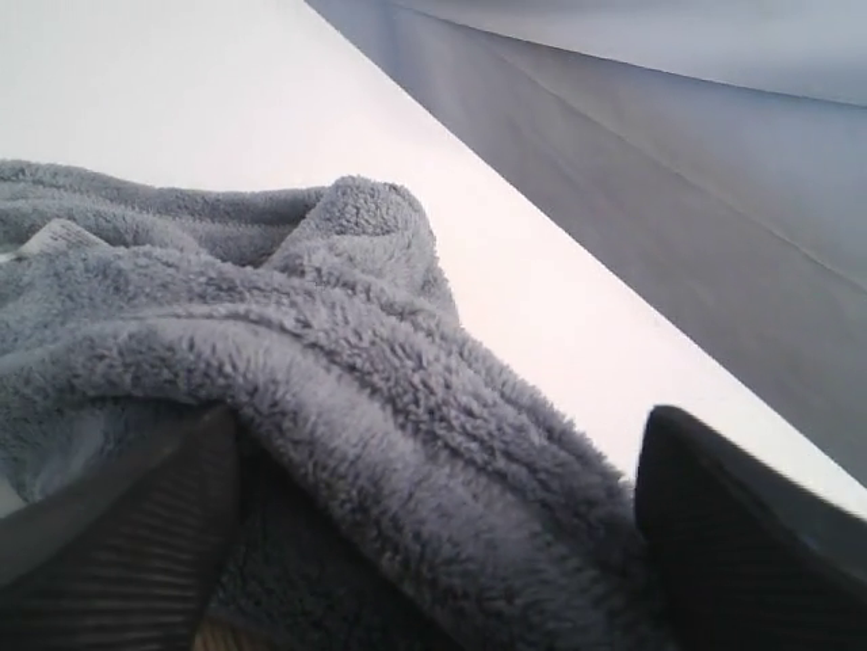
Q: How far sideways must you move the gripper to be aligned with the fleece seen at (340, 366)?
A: left 20 millimeters
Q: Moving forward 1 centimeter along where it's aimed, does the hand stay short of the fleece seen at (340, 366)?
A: yes
